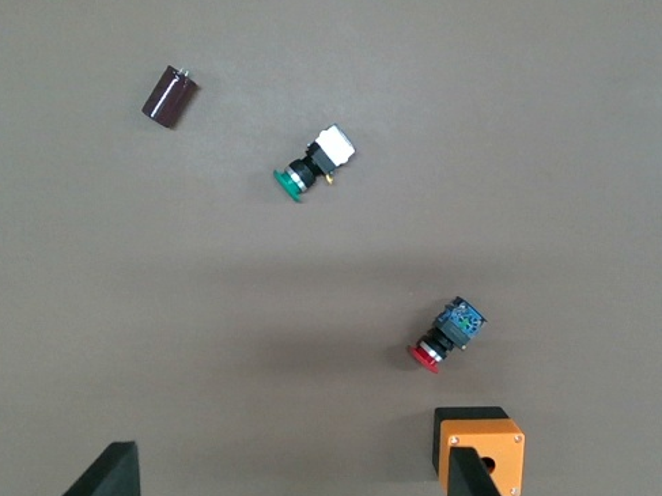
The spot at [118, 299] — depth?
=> The spot at [118, 299] sits about 54.6cm away.
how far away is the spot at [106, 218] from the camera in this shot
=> Around 53.4cm.
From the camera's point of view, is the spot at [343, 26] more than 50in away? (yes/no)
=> No.
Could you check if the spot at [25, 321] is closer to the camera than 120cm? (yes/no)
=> Yes.
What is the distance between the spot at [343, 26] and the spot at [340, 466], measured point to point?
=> Approximately 46.4cm.
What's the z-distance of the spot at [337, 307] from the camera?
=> Approximately 55.4cm.
